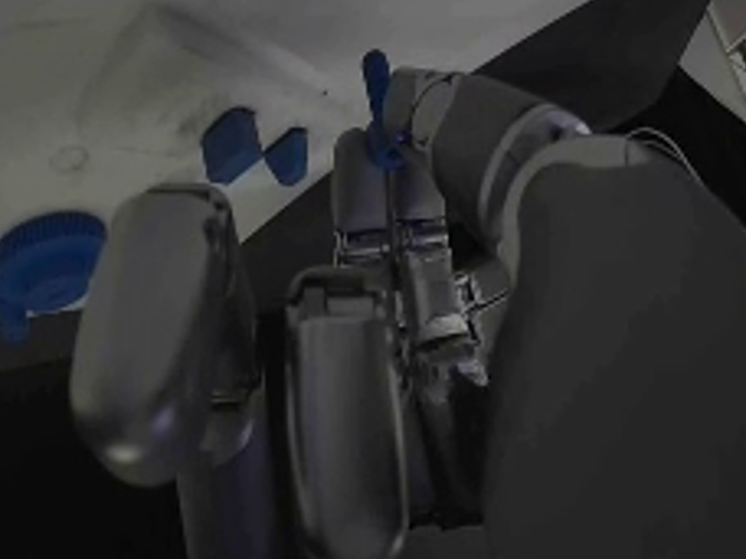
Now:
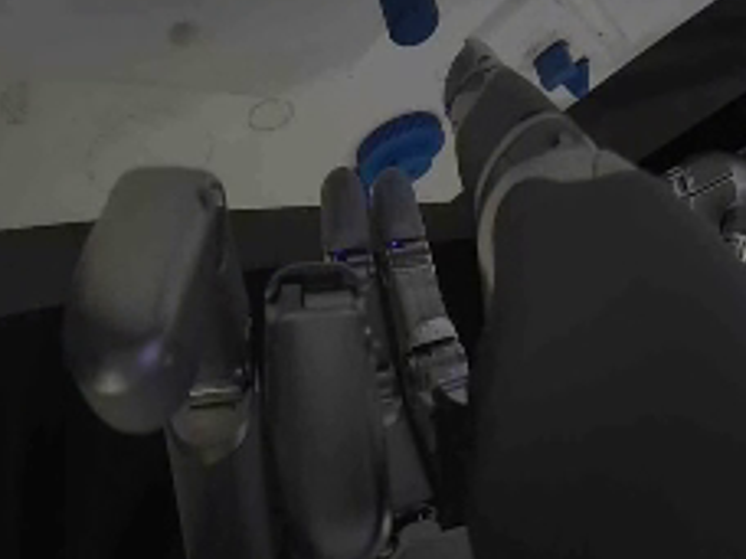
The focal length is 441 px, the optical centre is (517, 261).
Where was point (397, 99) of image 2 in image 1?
[22, 200]
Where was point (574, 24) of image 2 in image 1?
[260, 84]
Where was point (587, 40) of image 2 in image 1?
[295, 104]
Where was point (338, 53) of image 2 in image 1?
out of view
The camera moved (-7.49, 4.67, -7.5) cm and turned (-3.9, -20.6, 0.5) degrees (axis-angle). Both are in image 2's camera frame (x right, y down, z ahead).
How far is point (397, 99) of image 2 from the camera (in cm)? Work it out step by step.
Match in image 1: (22, 200)
Lens distortion: too large to triangulate
Estimated depth: about 23.8 cm
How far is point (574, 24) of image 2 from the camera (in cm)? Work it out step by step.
Match in image 1: (260, 84)
Lens distortion: too large to triangulate
Estimated depth: about 24.9 cm
